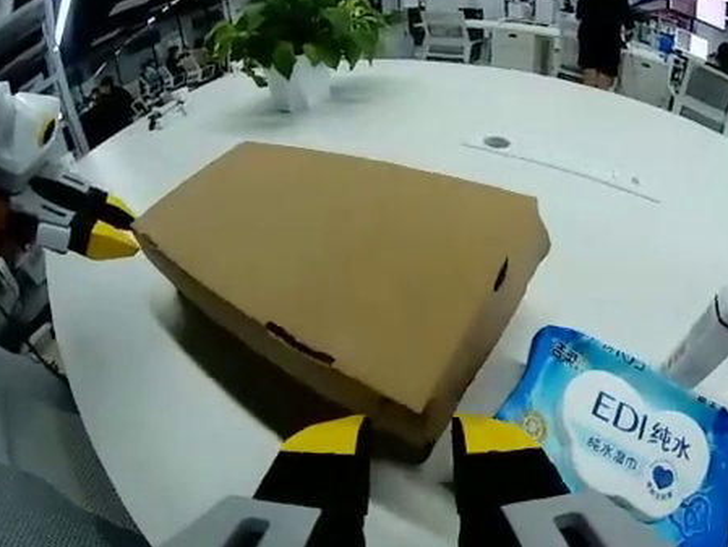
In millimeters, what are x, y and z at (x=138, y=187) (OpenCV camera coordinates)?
(-465, -169, 570)

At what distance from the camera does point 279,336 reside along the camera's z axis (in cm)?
14.6

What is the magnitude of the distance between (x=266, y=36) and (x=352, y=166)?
1.648 feet

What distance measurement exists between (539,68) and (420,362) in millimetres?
3239

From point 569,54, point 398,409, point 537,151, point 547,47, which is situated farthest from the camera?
point 547,47

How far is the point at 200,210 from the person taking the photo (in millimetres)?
239

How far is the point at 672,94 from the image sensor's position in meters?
1.40

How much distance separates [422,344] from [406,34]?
5.34m

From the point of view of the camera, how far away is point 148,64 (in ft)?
14.48

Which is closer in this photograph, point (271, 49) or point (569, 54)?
point (271, 49)

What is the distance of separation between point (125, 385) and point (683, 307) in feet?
1.66

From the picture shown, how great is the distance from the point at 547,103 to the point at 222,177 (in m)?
0.65

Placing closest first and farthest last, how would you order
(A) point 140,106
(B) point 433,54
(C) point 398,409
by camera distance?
(C) point 398,409
(B) point 433,54
(A) point 140,106

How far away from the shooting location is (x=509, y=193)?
185mm

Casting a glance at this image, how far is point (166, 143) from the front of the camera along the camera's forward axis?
2.496ft

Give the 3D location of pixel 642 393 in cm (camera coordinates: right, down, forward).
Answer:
(15.4, 7.0, 13.5)

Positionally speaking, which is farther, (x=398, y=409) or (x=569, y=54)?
(x=569, y=54)

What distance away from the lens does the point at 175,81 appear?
15.789 feet

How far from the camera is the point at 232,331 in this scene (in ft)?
0.63

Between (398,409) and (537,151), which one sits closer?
(398,409)

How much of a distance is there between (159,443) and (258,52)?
65.8cm

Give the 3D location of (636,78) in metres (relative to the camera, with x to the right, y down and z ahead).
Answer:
(2.040, -1.529, 1.673)

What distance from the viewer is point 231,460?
0.631ft
